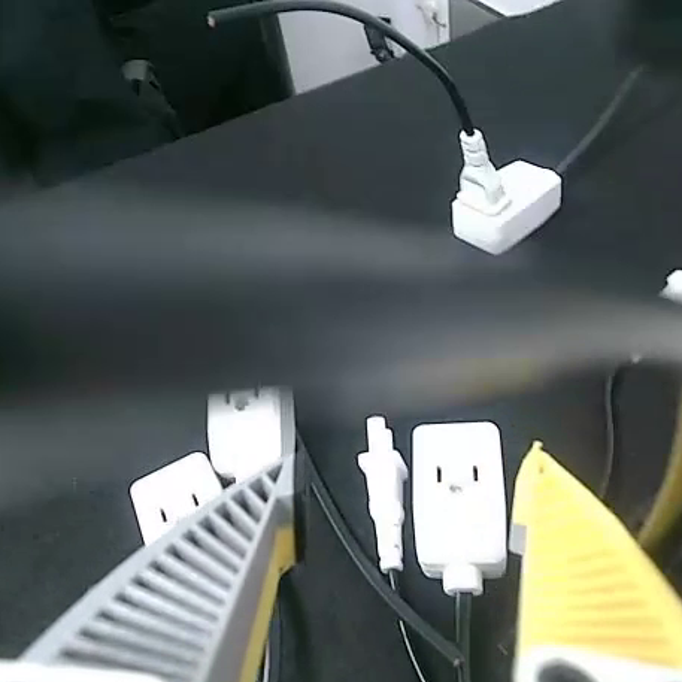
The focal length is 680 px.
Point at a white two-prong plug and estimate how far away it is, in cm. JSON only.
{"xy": [384, 484], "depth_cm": 23.0}
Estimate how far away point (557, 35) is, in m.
0.434
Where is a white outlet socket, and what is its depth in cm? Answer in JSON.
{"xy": [458, 493], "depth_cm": 22.1}
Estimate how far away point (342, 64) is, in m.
1.458
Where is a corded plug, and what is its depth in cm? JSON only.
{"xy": [472, 157], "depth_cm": 28.6}
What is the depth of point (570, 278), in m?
0.299
